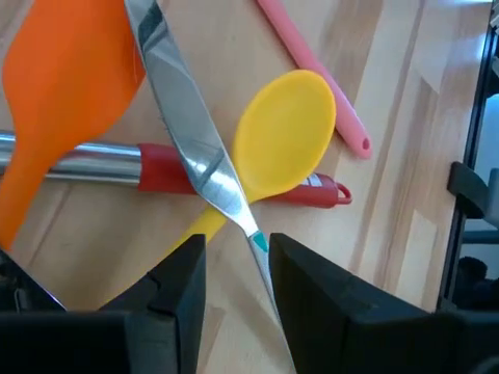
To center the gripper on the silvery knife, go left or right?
left
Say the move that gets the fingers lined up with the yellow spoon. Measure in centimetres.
2 cm to the right, 3 cm up
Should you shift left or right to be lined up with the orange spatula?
left
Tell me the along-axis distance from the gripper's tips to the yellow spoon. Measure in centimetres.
5 cm
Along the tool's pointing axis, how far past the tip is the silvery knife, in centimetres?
2 cm
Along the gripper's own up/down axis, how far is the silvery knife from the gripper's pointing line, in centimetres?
3 cm up
